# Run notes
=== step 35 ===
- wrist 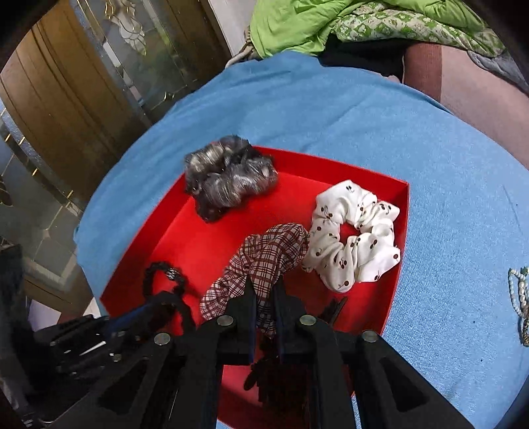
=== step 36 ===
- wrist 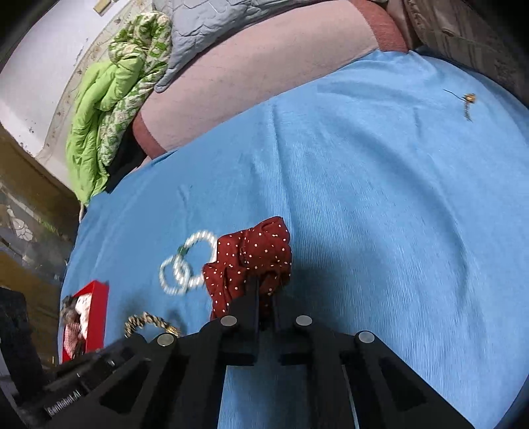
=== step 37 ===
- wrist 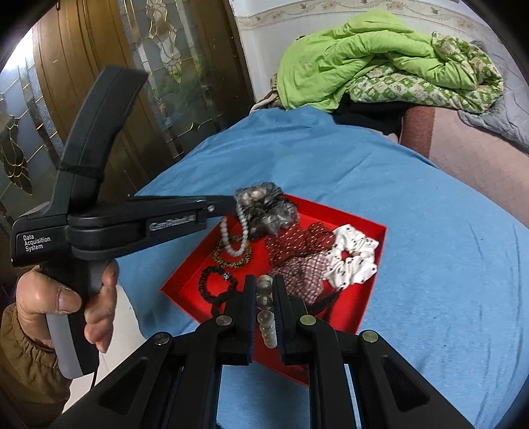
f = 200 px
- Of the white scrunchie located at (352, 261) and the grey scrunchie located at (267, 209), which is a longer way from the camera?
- the grey scrunchie
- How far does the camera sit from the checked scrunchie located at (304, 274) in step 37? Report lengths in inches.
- 8.1 inches
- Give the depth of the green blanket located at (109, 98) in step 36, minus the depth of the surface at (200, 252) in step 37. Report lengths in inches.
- 4.0 inches
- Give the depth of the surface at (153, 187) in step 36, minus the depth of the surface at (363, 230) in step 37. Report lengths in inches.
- 5.0 inches
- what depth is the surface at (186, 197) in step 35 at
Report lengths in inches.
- 9.1 inches
